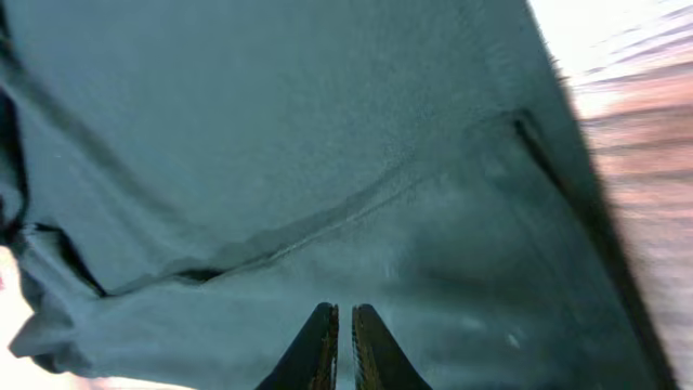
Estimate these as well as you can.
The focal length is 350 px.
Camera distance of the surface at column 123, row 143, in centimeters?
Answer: Approximately 24.3 cm.
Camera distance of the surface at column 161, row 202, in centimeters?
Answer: Approximately 23.9 cm.
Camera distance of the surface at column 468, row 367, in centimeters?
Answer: Approximately 14.7 cm.
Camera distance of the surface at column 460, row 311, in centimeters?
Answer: Approximately 14.2 cm.
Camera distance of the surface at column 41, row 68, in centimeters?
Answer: Approximately 27.9 cm.
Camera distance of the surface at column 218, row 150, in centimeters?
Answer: Approximately 19.4 cm.
